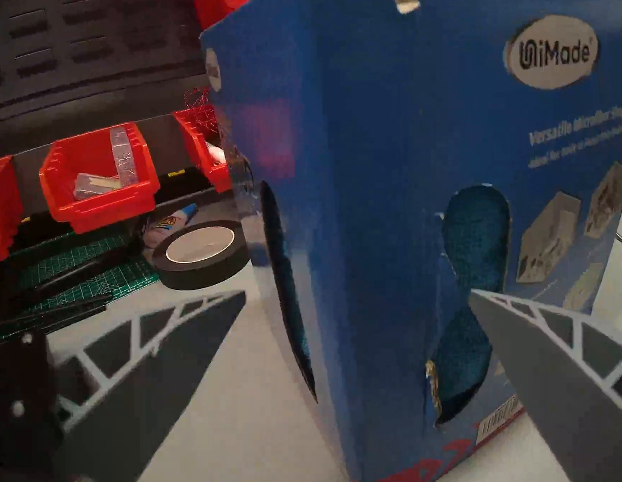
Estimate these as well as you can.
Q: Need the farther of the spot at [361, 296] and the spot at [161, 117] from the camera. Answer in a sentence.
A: Of the pair the spot at [361, 296] and the spot at [161, 117], the one farther out is the spot at [161, 117].
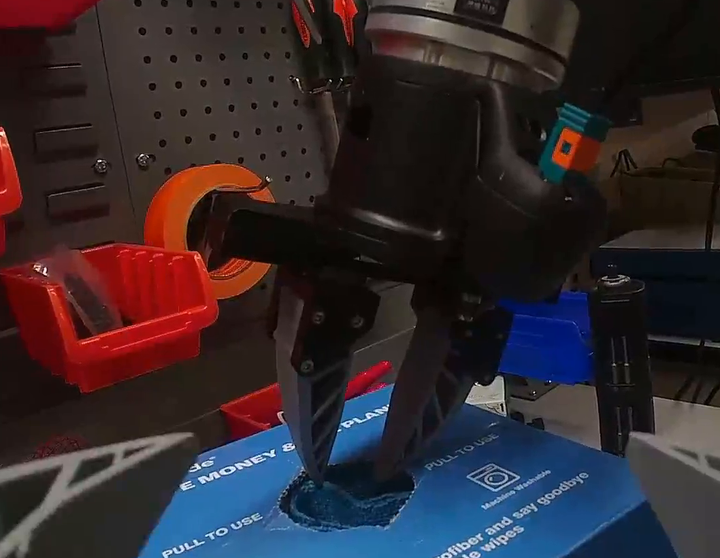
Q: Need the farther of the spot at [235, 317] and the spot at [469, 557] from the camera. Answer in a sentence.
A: Of the pair the spot at [235, 317] and the spot at [469, 557], the one farther out is the spot at [235, 317].
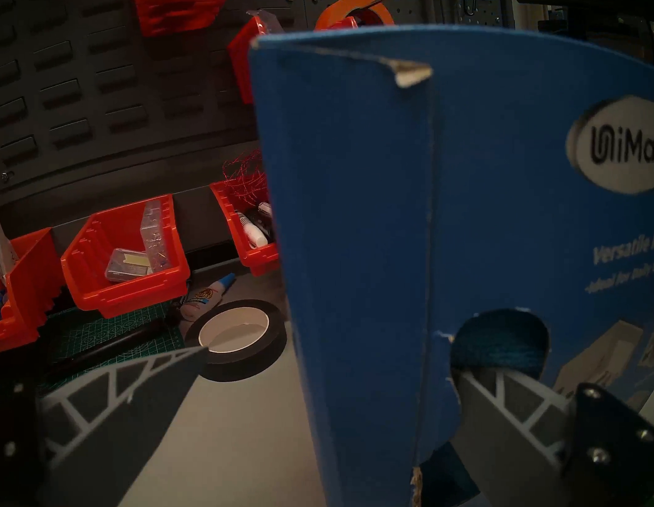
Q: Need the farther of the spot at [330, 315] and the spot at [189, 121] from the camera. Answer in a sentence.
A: Of the pair the spot at [330, 315] and the spot at [189, 121], the one farther out is the spot at [189, 121].
